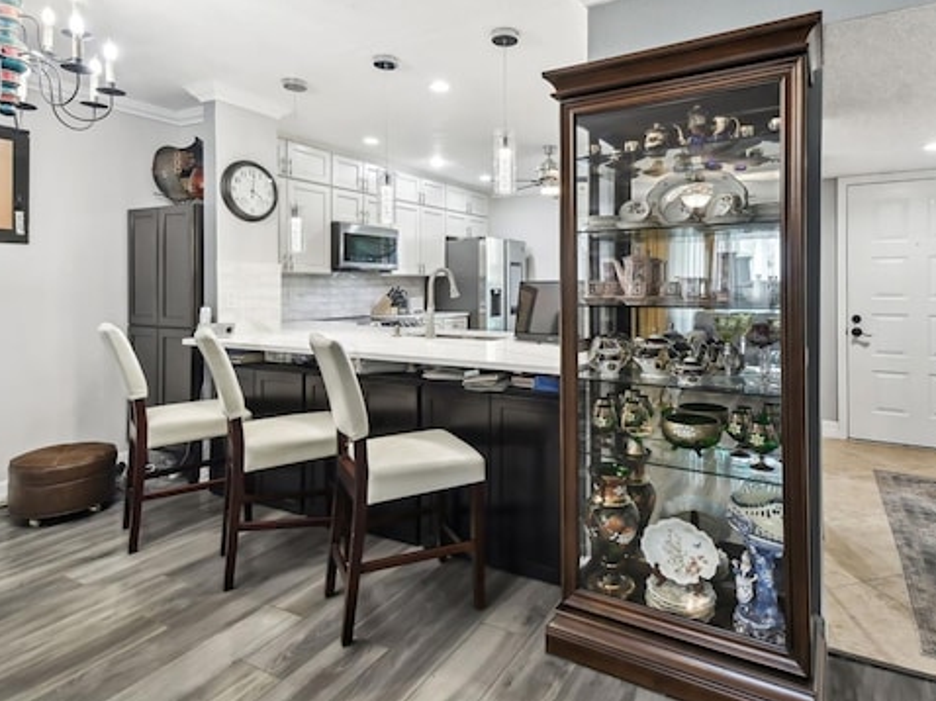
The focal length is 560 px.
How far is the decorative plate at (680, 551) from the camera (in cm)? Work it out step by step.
Endpoints: (640, 551), (719, 551)
True size ≈ 27.1 cm
Size in pixels = 719 − 640 = 79 px
Distance from the camera = focal length × true size / size in pixels = 560 × 27.1 / 79 = 192.1 cm
